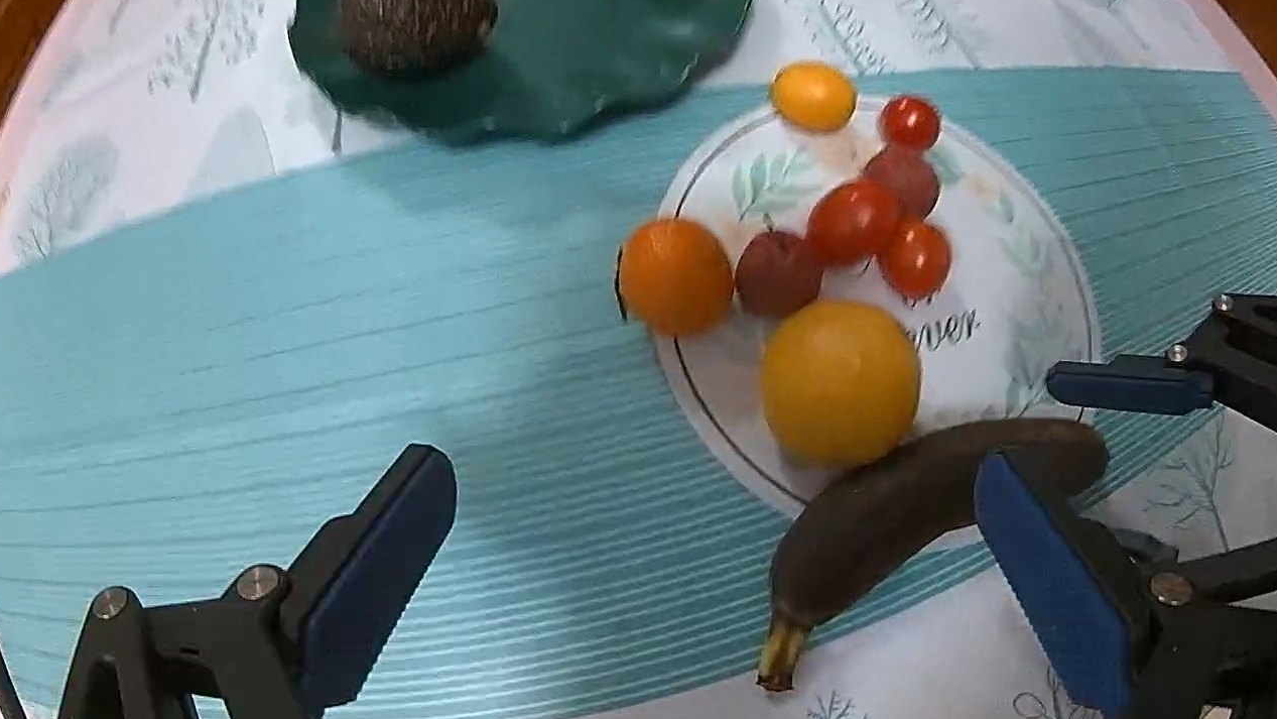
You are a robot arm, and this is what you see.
Edge to edge, how wide is the large orange-brown round fruit located at (674, 277)? Round it.
4 cm
Do you think the dark green scalloped plate located at (591, 36) or the banana located at (871, 518) is closer to the camera?
The banana
The large orange-brown round fruit located at (674, 277) is how far from the camera? Round it.
19 cm
Taking depth into account, what's the distance between the banana located at (871, 518) and the large orange-brown round fruit located at (674, 277)? Round it.
9 cm
